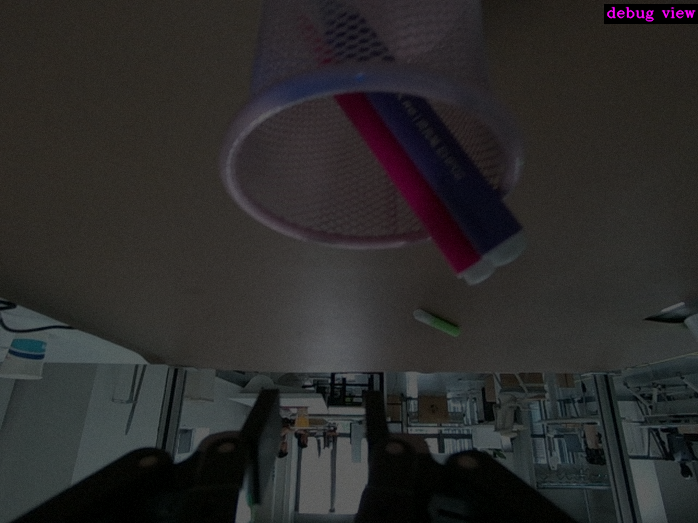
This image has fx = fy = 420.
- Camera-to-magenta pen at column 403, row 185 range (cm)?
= 13.8
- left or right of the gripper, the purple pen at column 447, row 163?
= right
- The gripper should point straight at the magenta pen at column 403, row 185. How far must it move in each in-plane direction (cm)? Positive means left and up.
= (-2.7, +8.7)
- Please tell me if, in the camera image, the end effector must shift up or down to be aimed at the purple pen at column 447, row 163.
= up
